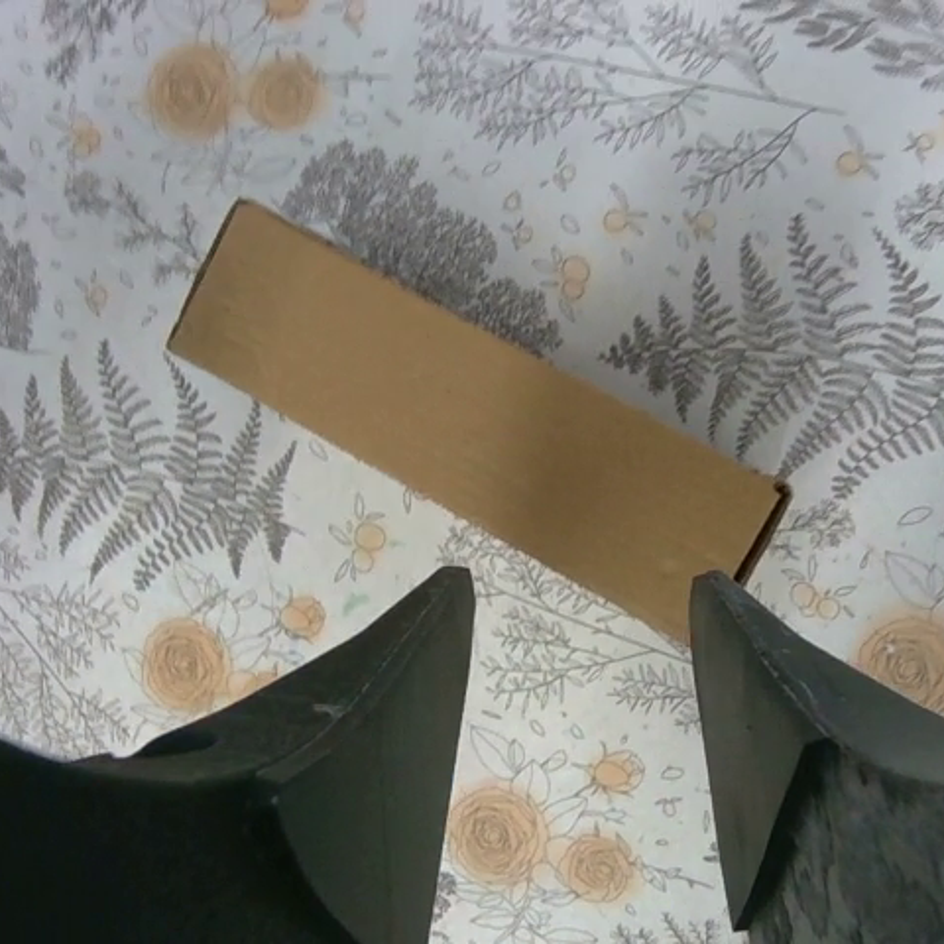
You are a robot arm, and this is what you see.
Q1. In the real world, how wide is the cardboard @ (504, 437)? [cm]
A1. 4.8

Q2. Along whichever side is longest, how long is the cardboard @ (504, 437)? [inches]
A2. 7.1

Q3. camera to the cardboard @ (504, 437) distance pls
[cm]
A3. 23.7

